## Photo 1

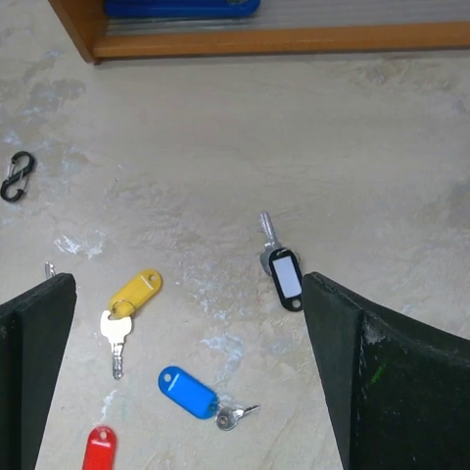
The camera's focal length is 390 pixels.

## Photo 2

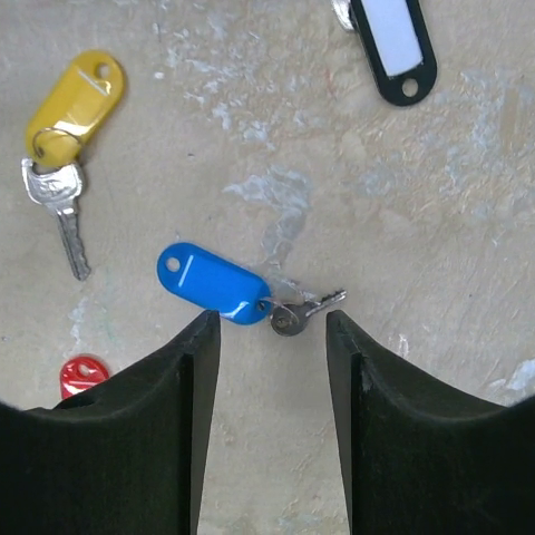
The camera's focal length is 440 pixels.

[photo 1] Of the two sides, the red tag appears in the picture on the left.
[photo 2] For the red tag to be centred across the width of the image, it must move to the right.
